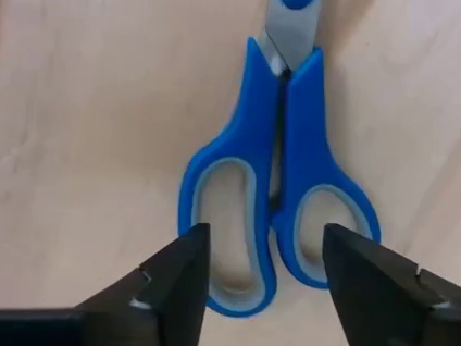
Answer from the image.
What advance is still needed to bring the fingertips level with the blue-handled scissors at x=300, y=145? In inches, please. 0.6 in
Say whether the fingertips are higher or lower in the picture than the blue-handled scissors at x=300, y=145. lower
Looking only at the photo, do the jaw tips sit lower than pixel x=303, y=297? no
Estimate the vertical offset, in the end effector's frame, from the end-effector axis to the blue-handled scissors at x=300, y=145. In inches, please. up: 1.1 in
